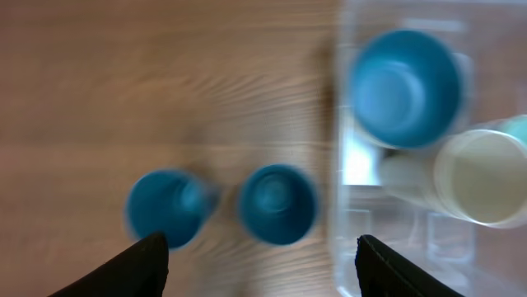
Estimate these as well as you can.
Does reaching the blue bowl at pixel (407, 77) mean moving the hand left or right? right
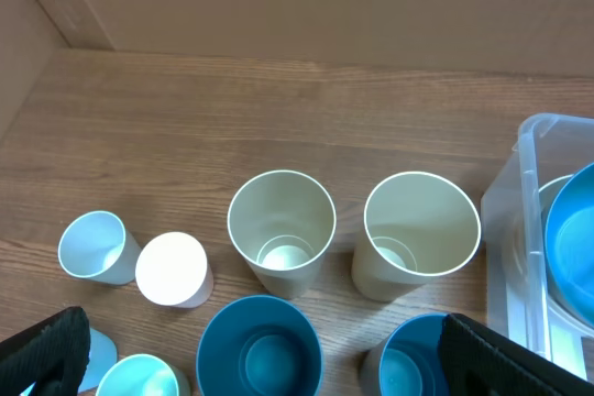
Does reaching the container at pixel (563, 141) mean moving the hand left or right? right
